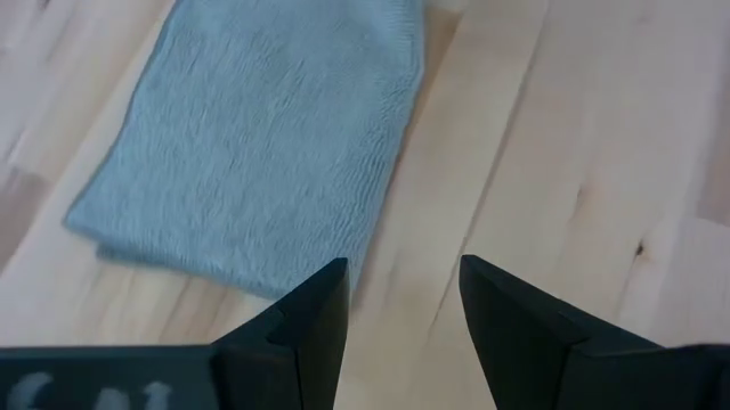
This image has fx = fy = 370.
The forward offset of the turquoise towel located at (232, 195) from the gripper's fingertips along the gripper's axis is 89 mm.
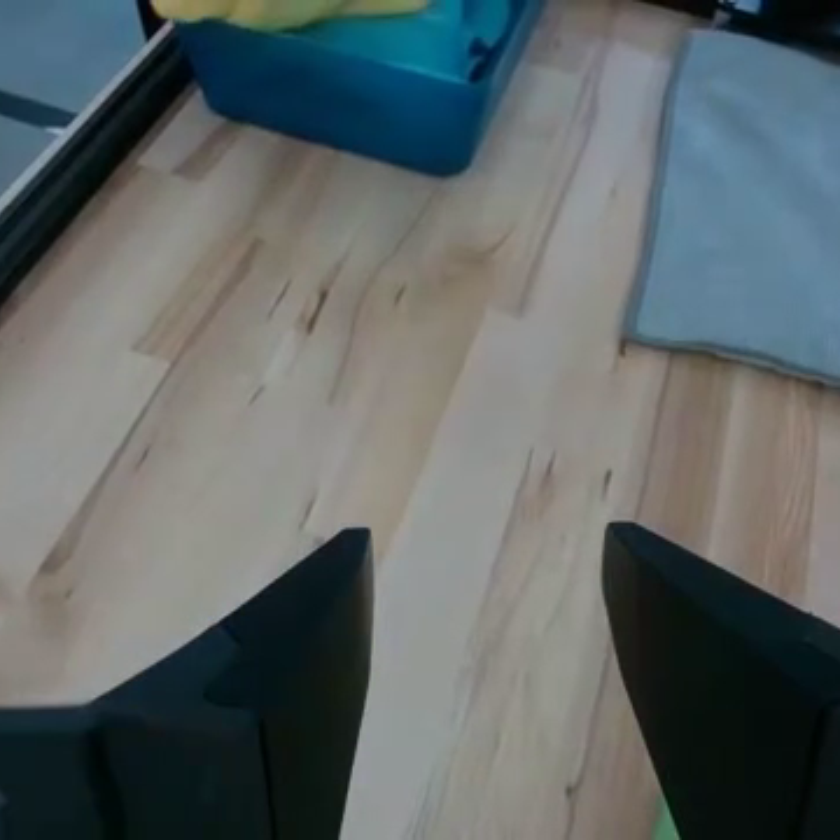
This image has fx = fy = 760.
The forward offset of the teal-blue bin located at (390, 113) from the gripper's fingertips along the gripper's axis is 350 mm.
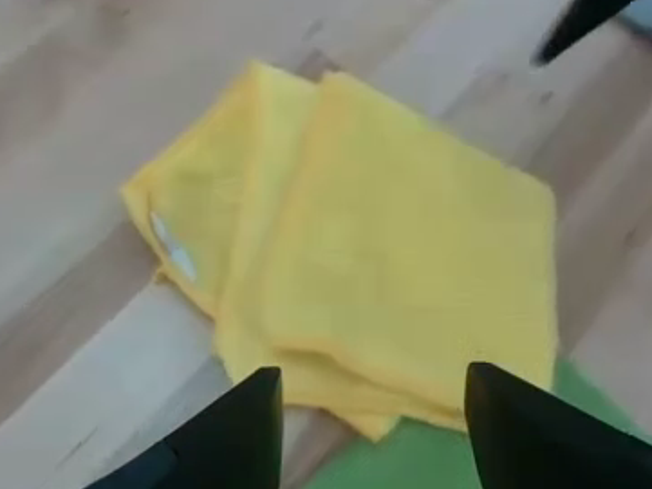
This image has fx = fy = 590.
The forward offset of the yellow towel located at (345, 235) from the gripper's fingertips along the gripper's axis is 177 mm.
